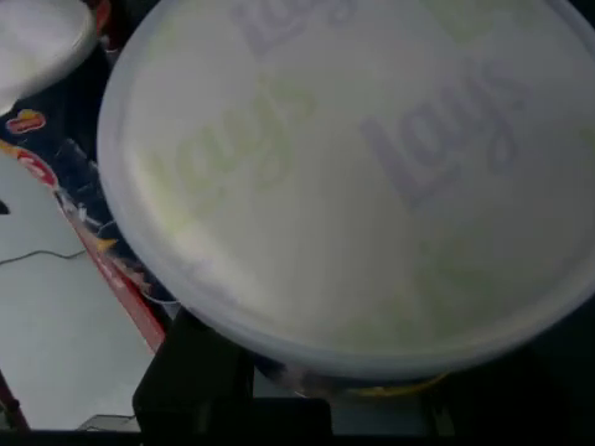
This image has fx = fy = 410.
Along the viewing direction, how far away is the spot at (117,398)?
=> Looks like 48.0 inches.
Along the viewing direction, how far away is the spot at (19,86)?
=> Looks like 5.4 inches.
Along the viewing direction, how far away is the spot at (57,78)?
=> Looks like 5.5 inches.
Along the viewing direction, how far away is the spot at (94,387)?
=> Looks like 49.0 inches.
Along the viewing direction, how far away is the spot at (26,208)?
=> Looks like 62.0 inches.
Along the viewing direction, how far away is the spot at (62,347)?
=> Looks like 51.7 inches.
